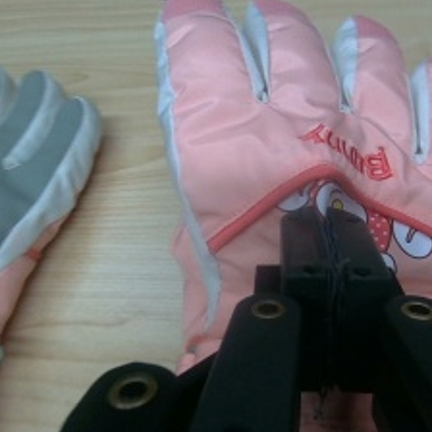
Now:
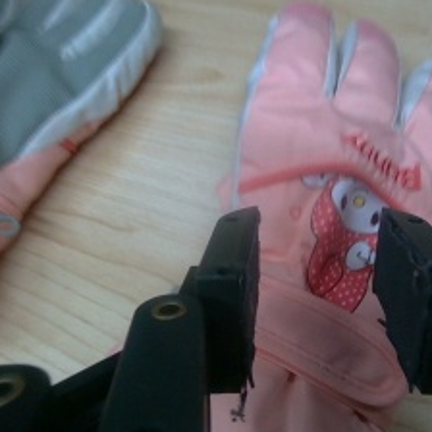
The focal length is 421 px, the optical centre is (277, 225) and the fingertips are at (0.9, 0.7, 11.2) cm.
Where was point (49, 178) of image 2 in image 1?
[19, 293]
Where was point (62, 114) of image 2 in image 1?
[22, 223]
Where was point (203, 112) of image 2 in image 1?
[163, 187]
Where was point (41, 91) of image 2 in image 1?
out of view
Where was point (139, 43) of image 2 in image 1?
[83, 136]
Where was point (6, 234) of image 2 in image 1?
out of view
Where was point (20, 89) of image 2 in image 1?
out of view
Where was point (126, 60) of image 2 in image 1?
[74, 155]
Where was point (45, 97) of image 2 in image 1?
out of view
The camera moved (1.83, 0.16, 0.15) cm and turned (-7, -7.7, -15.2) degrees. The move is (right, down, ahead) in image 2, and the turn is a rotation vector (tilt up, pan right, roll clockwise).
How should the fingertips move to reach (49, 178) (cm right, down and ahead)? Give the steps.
In image 1: (19, 293)
Lens distortion: small
Without the rotation = (19, 293) rotated by (7, 7.7, 15.2) degrees = (90, 181)
Disparity in x = 90 - 49 = 41 px
Pixels from centre = 90 - 277 = -187 px
Depth = (focal length * move right - pixels from centre * move ahead) / disparity = (421 * 1.83 - (-187) * 0.15) / 41 = (770.43 - (-28.05)) / 41 = 798.48 / 41 = 19.5 cm
Right of the camera = (x - centre x) * depth / focal length = (49 - 277) * 19.5 / 421 = -10.6 cm
Down from the camera = (y - centre y) * depth / focal length = (178 - 225) * 19.5 / 421 = -2.2 cm
From the fingertips = (right, down, depth) - fingertips = (-10.6, -2.2, 19.5) - (0.9, 0.7, 11.2) = (-11.5, -2.9, 8.3) cm
Between the fingers? no
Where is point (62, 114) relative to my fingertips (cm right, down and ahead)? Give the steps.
In image 1: (22, 223)
Lens distortion: small
Without the rotation = (22, 223) rotated by (7, 7.7, 15.2) degrees = (105, 117)
Disparity in x = 105 - 62 = 43 px
Pixels from centre = 105 - 277 = -172 px
Depth = (focal length * move right - pixels from centre * move ahead) / disparity = (421 * 1.83 - (-172) * 0.15) / 43 = (770.43 - (-25.8)) / 43 = 796.23 / 43 = 18.5 cm
Right of the camera = (x - centre x) * depth / focal length = (62 - 277) * 18.5 / 421 = -9.4 cm
Down from the camera = (y - centre y) * depth / focal length = (114 - 225) * 18.5 / 421 = -4.9 cm
From the fingertips = (right, down, depth) - fingertips = (-9.4, -4.9, 18.5) - (0.9, 0.7, 11.2) = (-10.3, -5.6, 7.3) cm
Between the fingers? no
